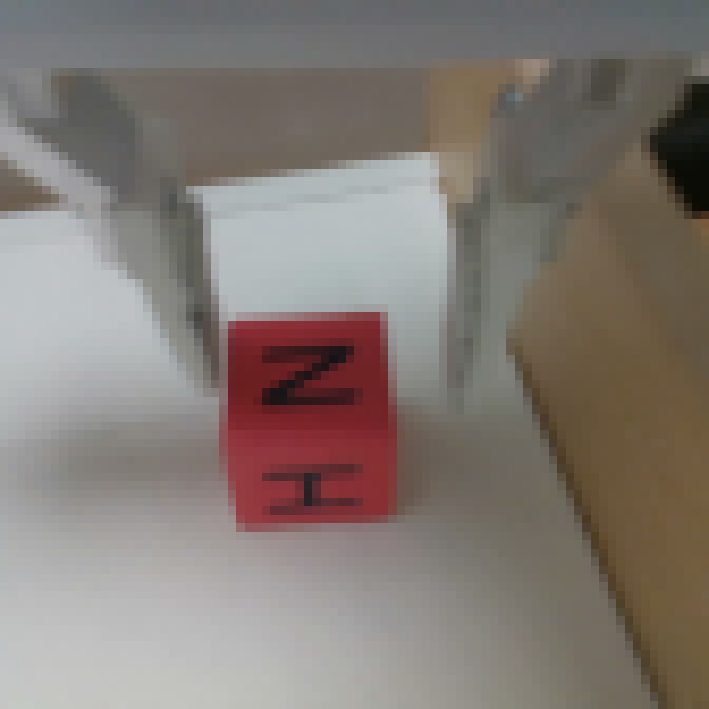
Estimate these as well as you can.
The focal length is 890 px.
From the viewpoint of this photo, the red lettered cube at (316, 426) is 0.179 metres away.
Measured from the camera, the surface at (443, 637) is 0.190 metres away.
The camera is separated from the surface at (620, 291) by 0.157 metres.
The direct distance between the surface at (4, 223) and the red lettered cube at (316, 426) works out to 0.132 metres.
distance from the surface at (291, 299) to the surface at (443, 637) is roughly 0.102 metres
The estimated distance from the surface at (29, 392) to the surface at (620, 291) is 0.150 metres.
